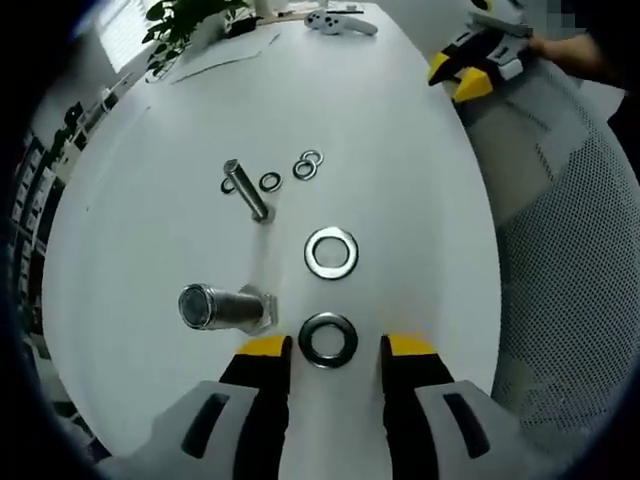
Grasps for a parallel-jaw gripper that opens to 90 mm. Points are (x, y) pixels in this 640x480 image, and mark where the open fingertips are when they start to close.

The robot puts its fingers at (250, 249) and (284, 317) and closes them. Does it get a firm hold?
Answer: No

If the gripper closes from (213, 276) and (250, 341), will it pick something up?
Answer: Yes

